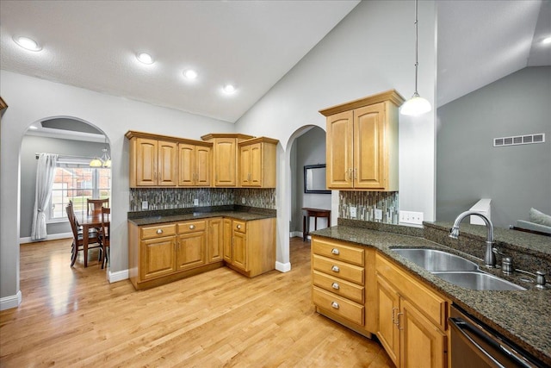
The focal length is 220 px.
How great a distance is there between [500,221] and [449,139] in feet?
6.19

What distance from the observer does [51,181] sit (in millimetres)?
5527

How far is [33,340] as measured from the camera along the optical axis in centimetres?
206

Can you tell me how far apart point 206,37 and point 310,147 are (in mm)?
3544

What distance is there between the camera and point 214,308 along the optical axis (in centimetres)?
260

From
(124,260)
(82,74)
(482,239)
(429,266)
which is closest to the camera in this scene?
(482,239)

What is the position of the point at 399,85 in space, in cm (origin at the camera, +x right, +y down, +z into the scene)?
(135, -107, 242)

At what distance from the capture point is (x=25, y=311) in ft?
8.27

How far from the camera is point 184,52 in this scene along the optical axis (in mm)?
2879

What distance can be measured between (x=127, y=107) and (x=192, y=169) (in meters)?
1.33

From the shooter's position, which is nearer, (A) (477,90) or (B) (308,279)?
(B) (308,279)

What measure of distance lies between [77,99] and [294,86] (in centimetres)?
309

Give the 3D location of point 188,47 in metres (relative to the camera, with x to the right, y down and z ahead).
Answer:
(-1.11, -1.74, 2.83)

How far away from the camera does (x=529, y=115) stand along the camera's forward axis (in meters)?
4.08

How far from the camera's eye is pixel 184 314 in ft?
8.18

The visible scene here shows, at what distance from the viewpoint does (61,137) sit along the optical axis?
5.70 meters

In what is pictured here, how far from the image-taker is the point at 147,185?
11.0 ft

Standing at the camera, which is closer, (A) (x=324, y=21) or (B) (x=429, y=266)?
(B) (x=429, y=266)

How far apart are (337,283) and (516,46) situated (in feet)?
14.7

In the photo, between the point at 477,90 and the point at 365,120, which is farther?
the point at 477,90

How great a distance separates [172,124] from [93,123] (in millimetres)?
1100

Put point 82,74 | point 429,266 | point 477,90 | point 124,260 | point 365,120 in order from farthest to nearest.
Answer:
1. point 477,90
2. point 124,260
3. point 82,74
4. point 365,120
5. point 429,266

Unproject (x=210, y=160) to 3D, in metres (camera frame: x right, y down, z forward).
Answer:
(-1.17, -0.42, 3.98)
